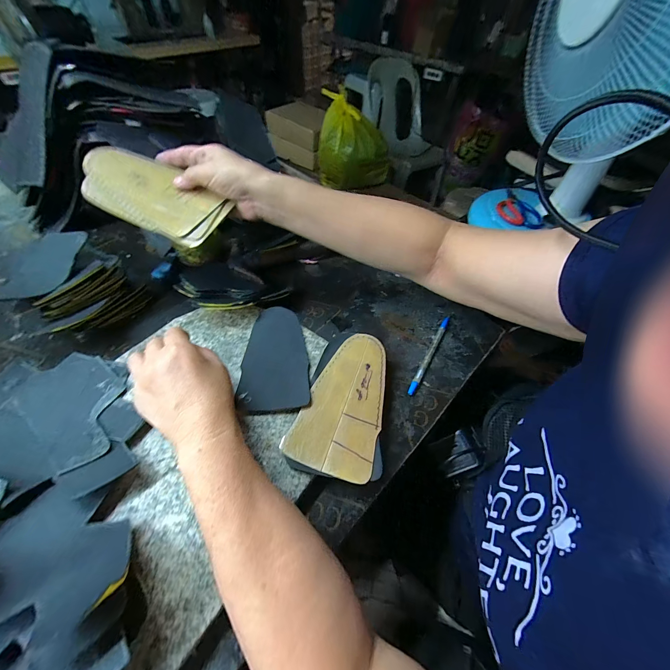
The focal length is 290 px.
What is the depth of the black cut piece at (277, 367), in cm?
35.5
